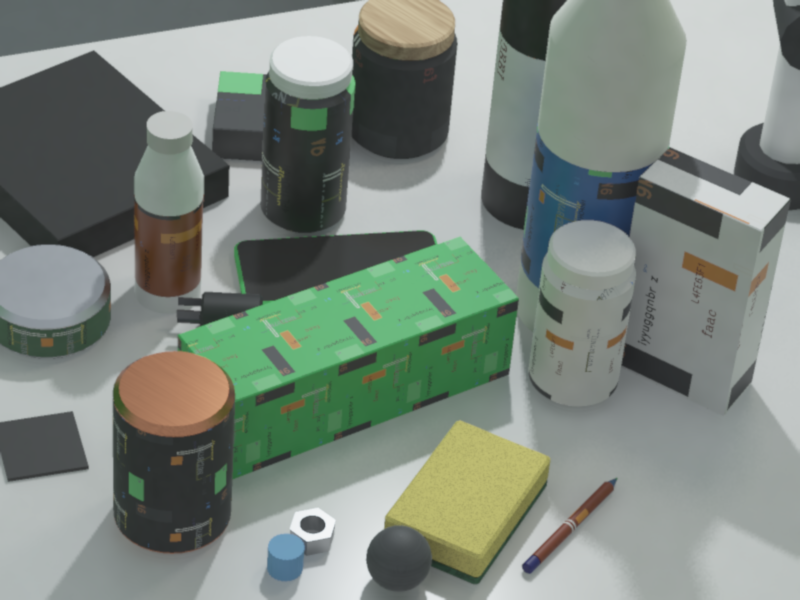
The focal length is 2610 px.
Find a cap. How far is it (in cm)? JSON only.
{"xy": [285, 557], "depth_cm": 160.1}
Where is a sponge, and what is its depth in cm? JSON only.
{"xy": [471, 498], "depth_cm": 164.1}
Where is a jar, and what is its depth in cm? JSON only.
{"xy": [307, 134], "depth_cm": 180.1}
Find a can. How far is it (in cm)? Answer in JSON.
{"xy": [173, 451], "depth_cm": 156.0}
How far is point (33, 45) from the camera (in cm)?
341.4
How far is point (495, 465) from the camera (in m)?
1.664
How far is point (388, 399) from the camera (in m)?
1.712
